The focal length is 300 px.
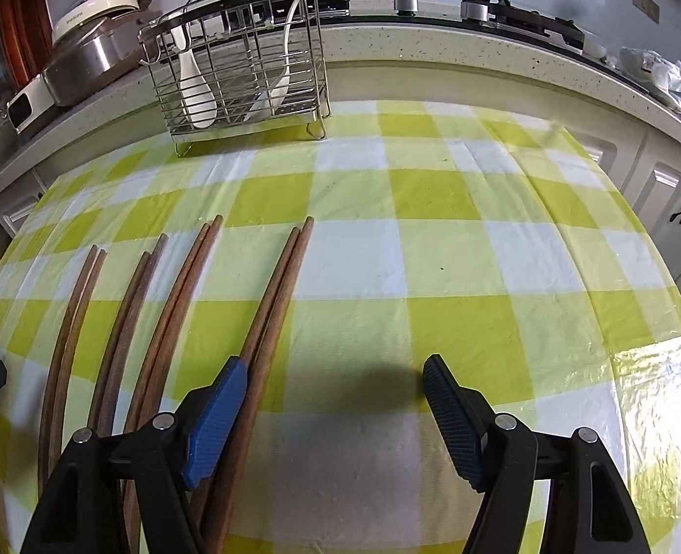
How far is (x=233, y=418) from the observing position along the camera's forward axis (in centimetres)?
9.7

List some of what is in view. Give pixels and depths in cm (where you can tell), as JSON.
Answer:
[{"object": "plastic bag", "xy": [658, 76]}, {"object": "stove", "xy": [520, 15]}, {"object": "speckled kitchen counter", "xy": [456, 44], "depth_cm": 23.0}]

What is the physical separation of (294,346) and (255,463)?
0.057 m

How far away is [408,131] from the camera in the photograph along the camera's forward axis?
0.841 ft

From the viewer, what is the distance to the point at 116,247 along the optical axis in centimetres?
19.6

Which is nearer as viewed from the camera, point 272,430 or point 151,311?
point 272,430

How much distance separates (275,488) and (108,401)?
10.3 centimetres

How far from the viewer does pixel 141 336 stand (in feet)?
0.471

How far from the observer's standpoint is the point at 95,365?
5.24 inches

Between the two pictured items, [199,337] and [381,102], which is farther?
[381,102]

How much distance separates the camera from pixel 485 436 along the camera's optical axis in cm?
6.9

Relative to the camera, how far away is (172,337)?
14.1cm

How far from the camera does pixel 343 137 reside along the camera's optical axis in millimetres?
255

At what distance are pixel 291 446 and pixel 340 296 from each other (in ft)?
0.249

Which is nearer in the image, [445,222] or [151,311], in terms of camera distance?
[151,311]

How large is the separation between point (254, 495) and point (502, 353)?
12.6 cm

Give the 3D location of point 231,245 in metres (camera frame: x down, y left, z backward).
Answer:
(-0.020, 0.068, -0.181)

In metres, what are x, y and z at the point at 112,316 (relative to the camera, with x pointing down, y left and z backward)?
(0.025, 0.148, -0.154)
